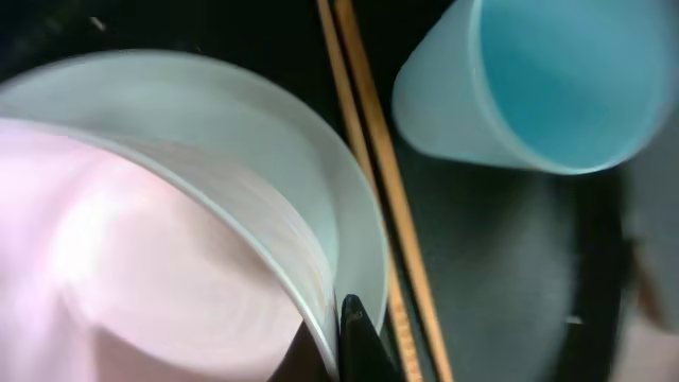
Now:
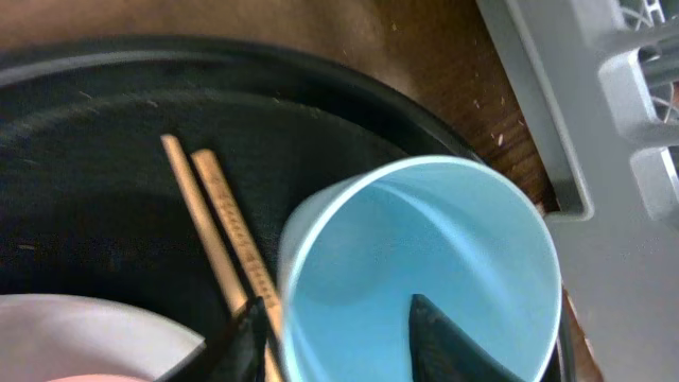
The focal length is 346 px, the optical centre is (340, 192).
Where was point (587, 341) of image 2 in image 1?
[636, 252]
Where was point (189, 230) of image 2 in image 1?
[326, 71]
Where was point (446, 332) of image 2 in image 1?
on the gripper
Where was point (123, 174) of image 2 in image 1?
[283, 15]
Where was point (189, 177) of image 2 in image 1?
[333, 27]
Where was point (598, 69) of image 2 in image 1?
out of view
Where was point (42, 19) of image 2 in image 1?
out of view
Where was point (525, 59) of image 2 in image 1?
out of view
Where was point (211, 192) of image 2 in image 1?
[349, 42]
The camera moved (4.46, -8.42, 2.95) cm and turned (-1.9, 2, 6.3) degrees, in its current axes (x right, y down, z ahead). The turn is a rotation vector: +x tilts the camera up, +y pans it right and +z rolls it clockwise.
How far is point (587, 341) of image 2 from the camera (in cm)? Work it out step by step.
Match in image 1: (636, 252)
Lens distortion: small
Without the rotation = (636, 252) rotated by (1.9, -2, -6.3) degrees = (619, 208)
Disparity in y = 208 - 341 = -133 px
Pixels from centre = 208 - 192 = 16 px
Depth = (focal length * move down - pixels from centre * move ahead) / disparity = (346 * (-8.42) - 16 * 2.95) / (-133) = (-2913.32 - 47.2) / (-133) = -2960.52 / (-133) = 22.3 cm
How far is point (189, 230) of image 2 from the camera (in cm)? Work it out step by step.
Match in image 1: (326, 71)
Lens distortion: small
Without the rotation = (326, 71) rotated by (1.9, -2, -6.3) degrees = (300, 61)
Disparity in y = 61 - 230 = -169 px
Pixels from centre = 61 - 192 = -131 px
Depth = (focal length * move down - pixels from centre * move ahead) / disparity = (346 * (-8.42) - (-131) * 2.95) / (-169) = (-2913.32 - (-386.45)) / (-169) = -2526.87 / (-169) = 15.0 cm
